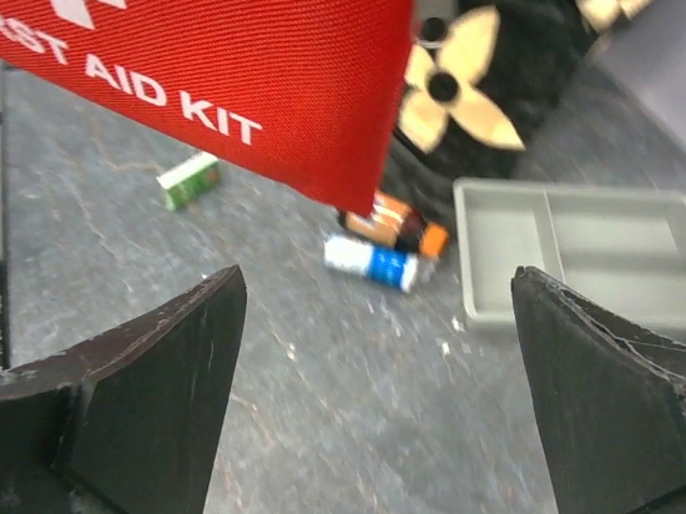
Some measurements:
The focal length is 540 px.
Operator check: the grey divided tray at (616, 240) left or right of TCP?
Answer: right
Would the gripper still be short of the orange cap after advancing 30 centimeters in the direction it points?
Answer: No.
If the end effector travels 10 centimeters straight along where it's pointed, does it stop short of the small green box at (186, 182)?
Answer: Yes.
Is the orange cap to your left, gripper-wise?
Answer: No.
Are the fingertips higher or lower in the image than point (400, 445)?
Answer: Higher.
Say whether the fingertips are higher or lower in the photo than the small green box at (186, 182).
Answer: Lower.
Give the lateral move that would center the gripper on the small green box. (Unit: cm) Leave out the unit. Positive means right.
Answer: -18.8
